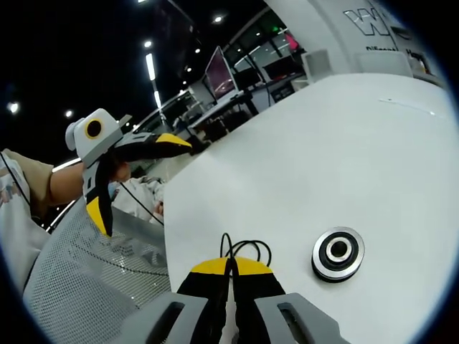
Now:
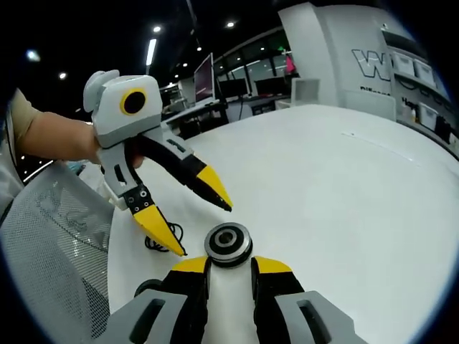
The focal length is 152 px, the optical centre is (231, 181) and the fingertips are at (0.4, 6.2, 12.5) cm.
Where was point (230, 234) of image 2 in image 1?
[345, 246]
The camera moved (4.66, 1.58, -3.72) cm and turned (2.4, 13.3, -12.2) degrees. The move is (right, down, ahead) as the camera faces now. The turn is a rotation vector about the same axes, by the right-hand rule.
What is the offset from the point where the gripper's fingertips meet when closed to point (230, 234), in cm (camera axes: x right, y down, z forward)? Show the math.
Match in image 1: (345, 246)
Lens distortion: too large to triangulate
Depth by eye ~ 13.1 cm
Right of the camera ~ -0.1 cm
Down from the camera ~ 4.8 cm
Offset = (right, down, depth) - fingertips = (-0.1, 4.8, 13.1) - (0.4, 6.2, 12.5) = (-0.5, -1.4, 0.6) cm
If I closed now, would that point be between the fingertips? maybe
